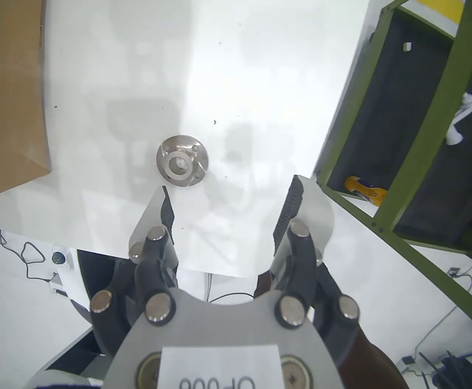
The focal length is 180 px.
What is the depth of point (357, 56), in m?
0.66
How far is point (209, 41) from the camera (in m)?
0.15
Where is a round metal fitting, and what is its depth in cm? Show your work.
Pixel: (181, 158)
Edges: (182, 135), (182, 186)
Apparent size = 186 − 135 = 51 px
Physical size ≈ 5.4 cm
Depth = focal length × physical size ÷ apparent size = 180 × 5.4 ÷ 51 = 19.1 cm
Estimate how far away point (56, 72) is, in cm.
16.2
